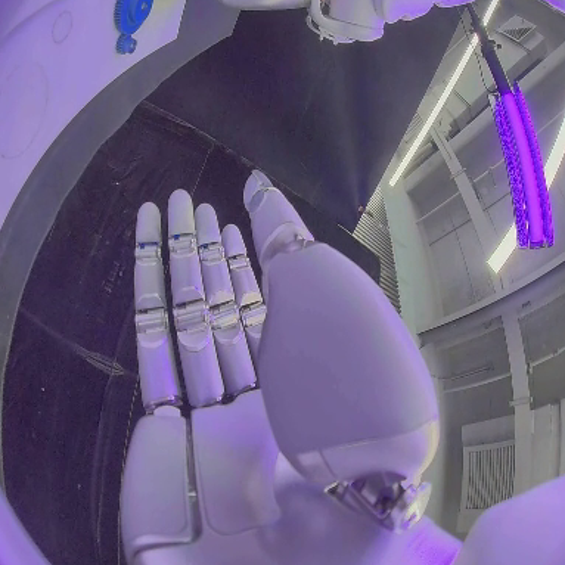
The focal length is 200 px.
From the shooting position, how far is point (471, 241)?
1883mm

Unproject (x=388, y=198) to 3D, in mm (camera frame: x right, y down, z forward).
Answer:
(1229, -774, 2023)

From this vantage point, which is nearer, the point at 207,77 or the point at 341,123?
the point at 207,77

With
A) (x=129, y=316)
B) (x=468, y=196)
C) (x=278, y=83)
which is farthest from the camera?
(x=468, y=196)

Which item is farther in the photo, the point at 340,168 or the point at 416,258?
the point at 416,258

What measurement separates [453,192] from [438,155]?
2.182 feet

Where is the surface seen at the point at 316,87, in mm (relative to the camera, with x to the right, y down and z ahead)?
(156, -759, 778)

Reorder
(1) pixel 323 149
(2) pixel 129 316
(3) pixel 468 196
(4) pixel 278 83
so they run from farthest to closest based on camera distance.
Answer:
1. (3) pixel 468 196
2. (1) pixel 323 149
3. (4) pixel 278 83
4. (2) pixel 129 316

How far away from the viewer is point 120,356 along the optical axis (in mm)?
536

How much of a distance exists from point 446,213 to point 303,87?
2.697m

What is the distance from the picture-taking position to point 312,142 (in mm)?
927

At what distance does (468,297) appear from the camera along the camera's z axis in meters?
1.785

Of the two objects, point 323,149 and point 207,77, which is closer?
point 207,77

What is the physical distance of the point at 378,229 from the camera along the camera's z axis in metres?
1.641

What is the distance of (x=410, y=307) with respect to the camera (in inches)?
63.28

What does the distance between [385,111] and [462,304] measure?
212.3 cm

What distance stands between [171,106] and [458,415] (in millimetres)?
3207

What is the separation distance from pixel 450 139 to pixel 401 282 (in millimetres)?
2384

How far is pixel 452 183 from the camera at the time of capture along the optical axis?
2.040 m

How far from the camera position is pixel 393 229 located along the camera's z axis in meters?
1.837

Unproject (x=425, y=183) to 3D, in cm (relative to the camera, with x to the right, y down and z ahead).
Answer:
(225.3, -123.0, 248.3)

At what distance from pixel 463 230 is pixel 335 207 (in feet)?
7.634

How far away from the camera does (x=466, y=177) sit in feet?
5.141
